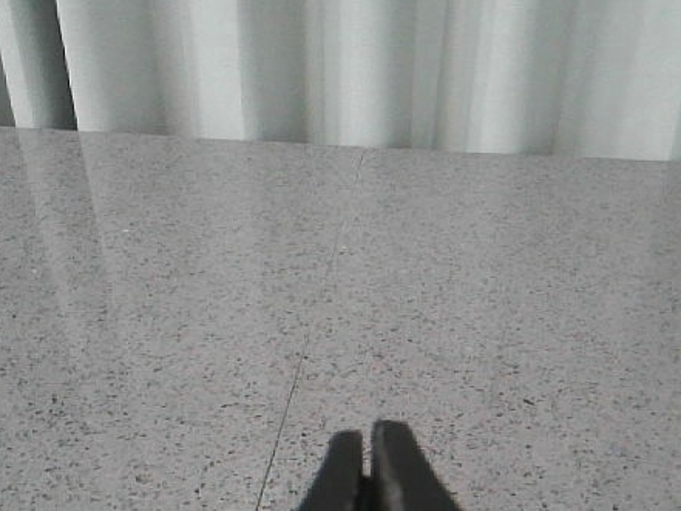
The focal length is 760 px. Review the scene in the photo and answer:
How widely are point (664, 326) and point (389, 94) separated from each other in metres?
0.34

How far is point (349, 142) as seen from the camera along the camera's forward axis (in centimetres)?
71.8

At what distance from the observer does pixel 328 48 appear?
69.4 cm

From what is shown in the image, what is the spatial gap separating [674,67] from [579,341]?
335 millimetres

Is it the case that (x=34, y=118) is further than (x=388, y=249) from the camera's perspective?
Yes

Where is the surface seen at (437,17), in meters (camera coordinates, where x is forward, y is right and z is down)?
(0.674, 0.086, -0.209)

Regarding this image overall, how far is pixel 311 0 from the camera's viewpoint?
68.5 centimetres

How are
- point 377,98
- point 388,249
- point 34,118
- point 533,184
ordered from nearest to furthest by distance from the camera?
point 388,249, point 533,184, point 377,98, point 34,118

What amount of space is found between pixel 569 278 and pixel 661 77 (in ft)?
0.87

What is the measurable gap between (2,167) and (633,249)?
20.21 inches

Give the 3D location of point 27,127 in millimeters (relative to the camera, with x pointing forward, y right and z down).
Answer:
(753, -304, -124)

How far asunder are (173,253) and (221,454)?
0.20 meters

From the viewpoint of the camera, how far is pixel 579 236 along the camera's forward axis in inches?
21.73

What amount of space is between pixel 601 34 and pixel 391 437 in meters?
0.64

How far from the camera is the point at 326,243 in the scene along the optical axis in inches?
21.37

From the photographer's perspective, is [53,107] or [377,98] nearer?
[377,98]

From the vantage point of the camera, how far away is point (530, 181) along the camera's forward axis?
0.64m

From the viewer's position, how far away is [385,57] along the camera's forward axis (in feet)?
2.22

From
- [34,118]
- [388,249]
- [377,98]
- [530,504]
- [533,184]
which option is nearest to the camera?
[530,504]

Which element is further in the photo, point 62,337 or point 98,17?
point 98,17

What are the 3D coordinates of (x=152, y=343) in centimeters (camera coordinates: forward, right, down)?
(43.4, -10.7, 5.0)

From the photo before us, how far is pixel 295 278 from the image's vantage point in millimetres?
499

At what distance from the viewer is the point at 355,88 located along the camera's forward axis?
69.2cm
